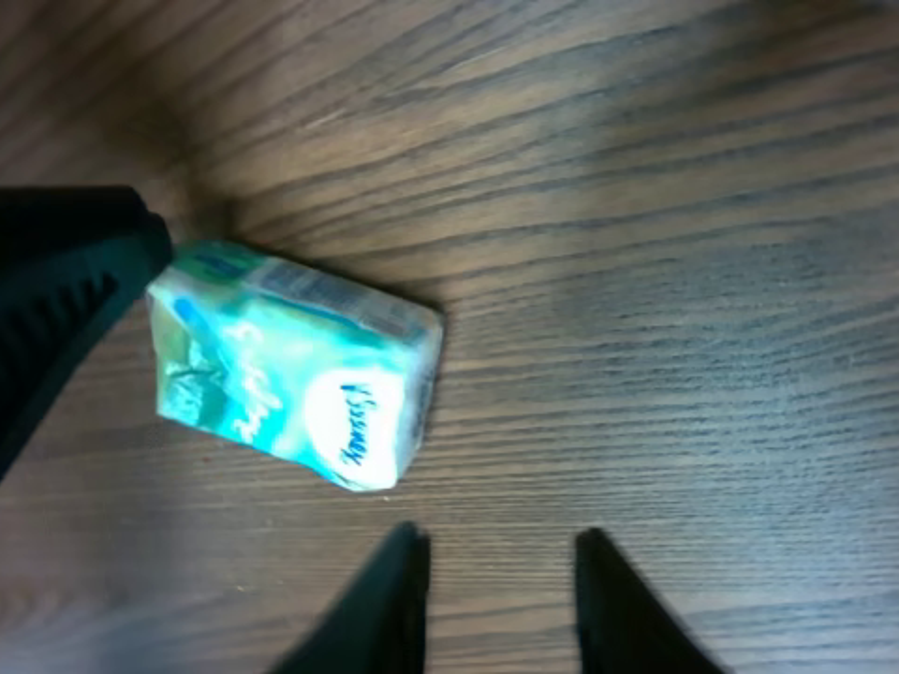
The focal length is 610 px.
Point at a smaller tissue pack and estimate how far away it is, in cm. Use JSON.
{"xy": [294, 352], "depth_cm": 14.7}
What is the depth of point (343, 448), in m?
0.16
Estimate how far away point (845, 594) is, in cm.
17.1
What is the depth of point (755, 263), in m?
0.14
